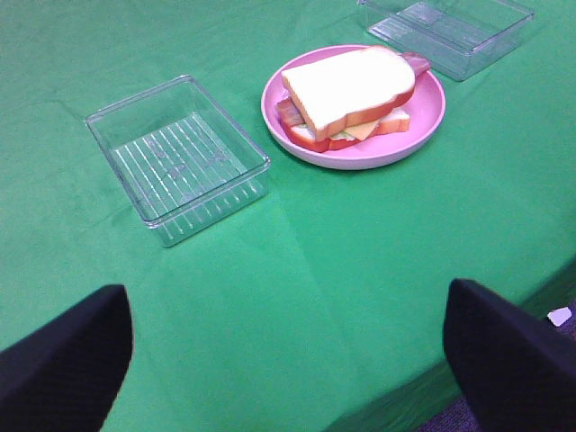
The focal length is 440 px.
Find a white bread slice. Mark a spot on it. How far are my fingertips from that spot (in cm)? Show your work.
Where the fingertips would meet: pixel (286, 313), depth: about 12.1 cm
White bread slice: pixel (348, 89), depth: about 49.7 cm
Forward = object depth - fingertip depth = 49.7 - 12.1 = 37.6 cm
Right of the fingertips: about 7.0 cm
Down from the fingertips: about -15.1 cm
Total distance = sqrt(forward^2 + right^2 + down^2) = sqrt(37.6^2 + 7.0^2 + (-15.1)^2) = 41.1 cm
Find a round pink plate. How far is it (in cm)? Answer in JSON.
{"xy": [381, 150], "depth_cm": 49.7}
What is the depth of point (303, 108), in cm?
49.2
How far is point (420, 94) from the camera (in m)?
0.538
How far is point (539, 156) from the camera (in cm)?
48.2
